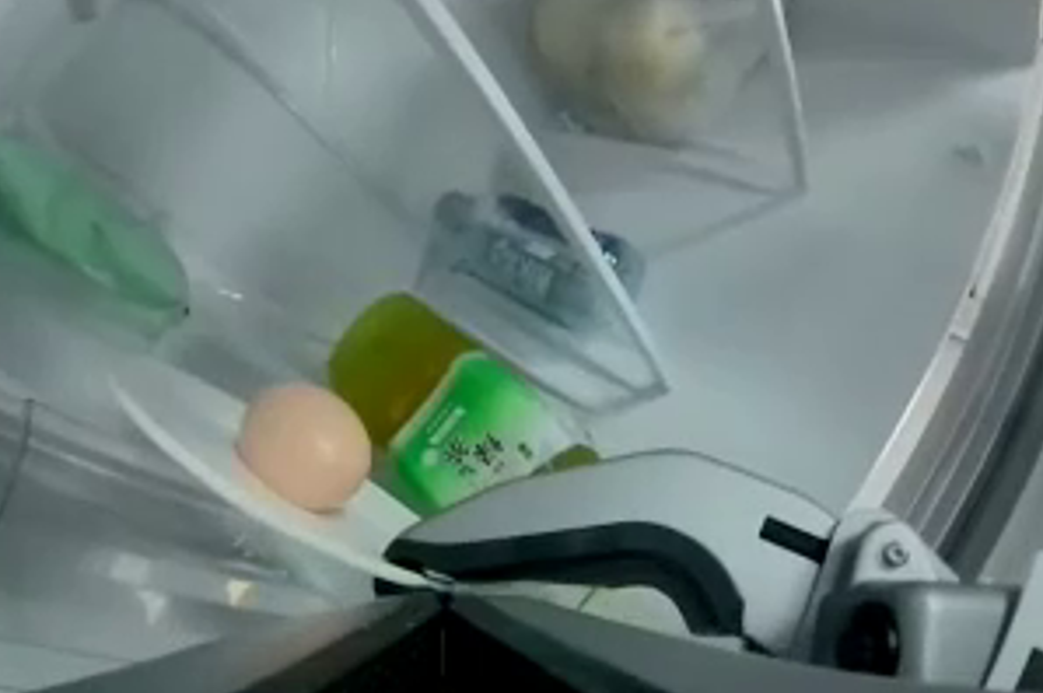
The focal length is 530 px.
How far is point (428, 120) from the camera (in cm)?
48.1
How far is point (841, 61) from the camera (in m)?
0.403
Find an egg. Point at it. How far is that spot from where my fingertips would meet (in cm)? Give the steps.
Where the fingertips would meet: pixel (488, 571), depth ≈ 11.0 cm
Egg: pixel (306, 449), depth ≈ 16.5 cm
Ahead = object depth − fingertip depth = 16.5 − 11.0 = 5.5 cm
Right of the fingertips ≈ -5.5 cm
Down from the fingertips ≈ -1.4 cm
Distance = √(ahead² + right² + down²) = √(5.5² + (-5.5)² + (-1.4)²) = 7.9 cm
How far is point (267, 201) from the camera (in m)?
0.425
